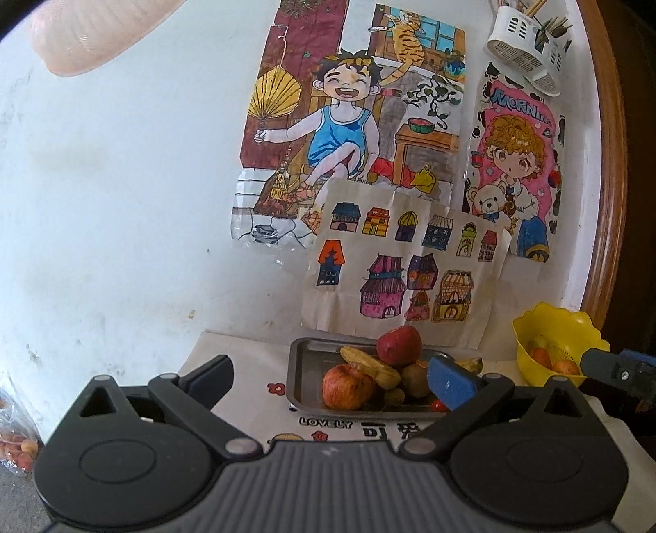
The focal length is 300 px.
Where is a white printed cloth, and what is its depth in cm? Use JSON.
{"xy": [254, 386], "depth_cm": 40.3}
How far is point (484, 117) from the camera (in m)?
0.47
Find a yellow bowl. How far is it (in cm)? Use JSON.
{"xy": [545, 324], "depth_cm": 55.3}
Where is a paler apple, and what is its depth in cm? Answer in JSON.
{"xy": [347, 388], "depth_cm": 35.6}
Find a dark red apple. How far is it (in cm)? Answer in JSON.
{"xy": [399, 345], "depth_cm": 43.1}
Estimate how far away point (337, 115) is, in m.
0.45
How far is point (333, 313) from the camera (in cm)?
52.9
